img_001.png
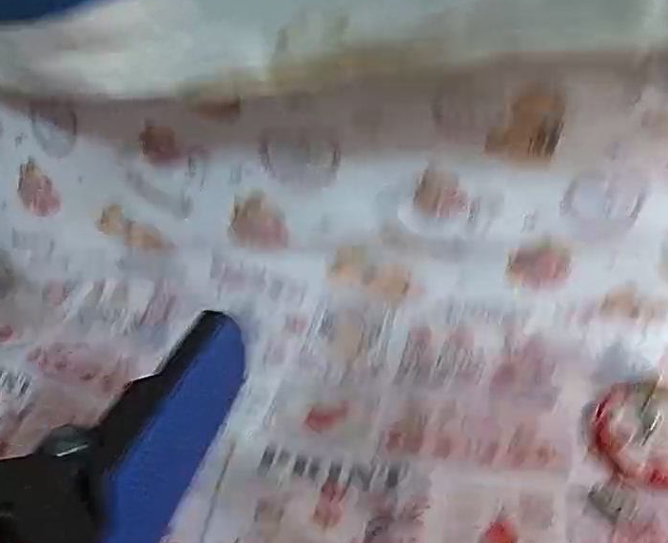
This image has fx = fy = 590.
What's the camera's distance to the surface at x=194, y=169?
26.4 centimetres
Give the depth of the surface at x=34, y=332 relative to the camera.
27.4 centimetres
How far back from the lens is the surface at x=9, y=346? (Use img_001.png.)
26.4 centimetres
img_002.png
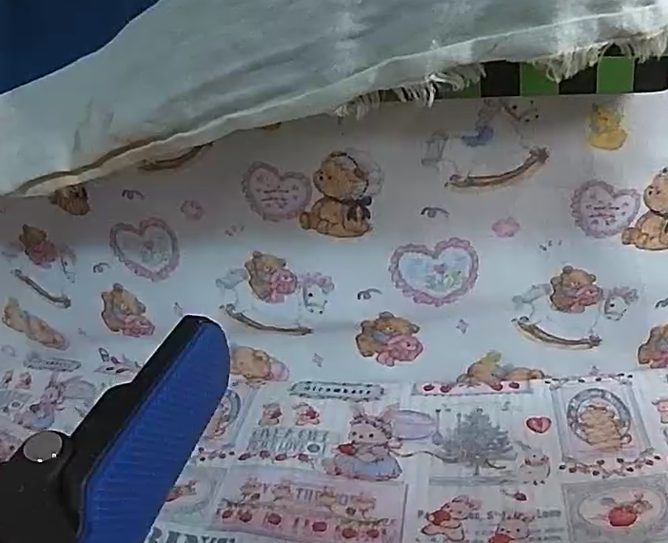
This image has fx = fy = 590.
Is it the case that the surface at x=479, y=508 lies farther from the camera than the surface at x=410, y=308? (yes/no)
no
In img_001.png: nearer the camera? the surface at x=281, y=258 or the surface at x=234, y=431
the surface at x=234, y=431
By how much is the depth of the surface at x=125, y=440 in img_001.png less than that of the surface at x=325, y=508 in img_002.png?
12.9 centimetres
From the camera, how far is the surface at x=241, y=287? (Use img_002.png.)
26.1 centimetres
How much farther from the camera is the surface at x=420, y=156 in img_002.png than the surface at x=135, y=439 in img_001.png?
13.4 centimetres
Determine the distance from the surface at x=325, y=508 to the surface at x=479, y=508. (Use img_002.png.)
5.6 centimetres
